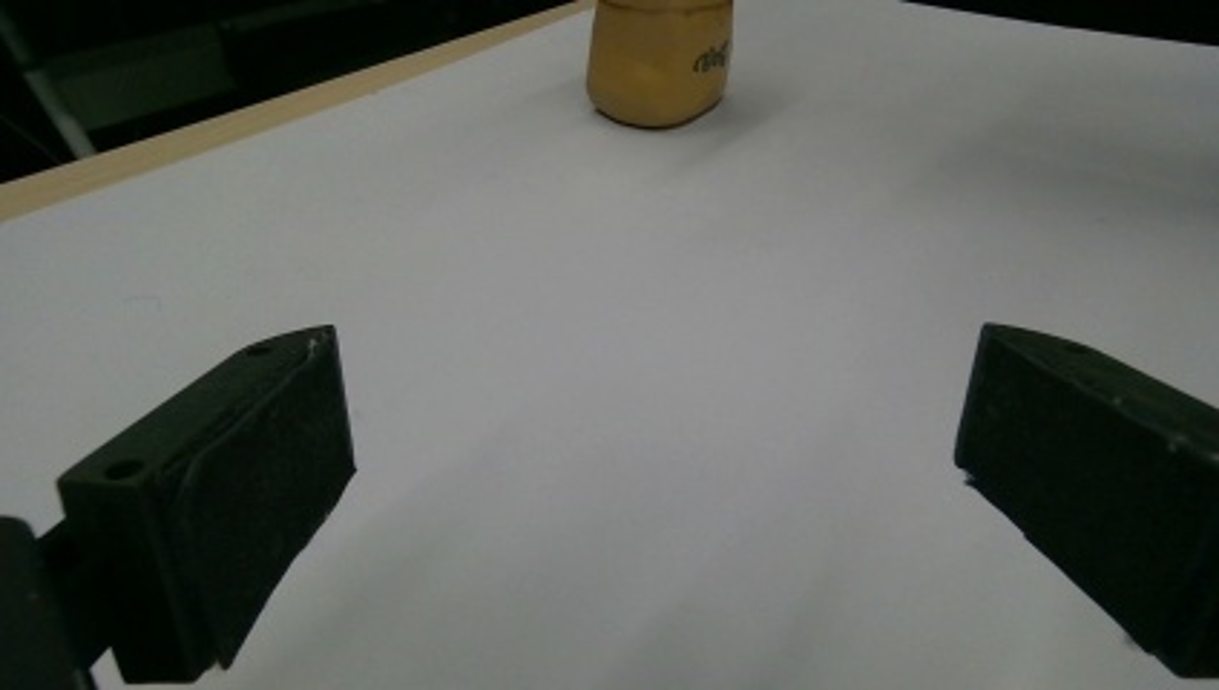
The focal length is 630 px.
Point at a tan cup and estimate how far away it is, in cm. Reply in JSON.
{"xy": [662, 38], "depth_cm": 31.2}
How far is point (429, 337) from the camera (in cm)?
22.3
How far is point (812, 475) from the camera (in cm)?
17.8
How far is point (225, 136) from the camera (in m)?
0.40
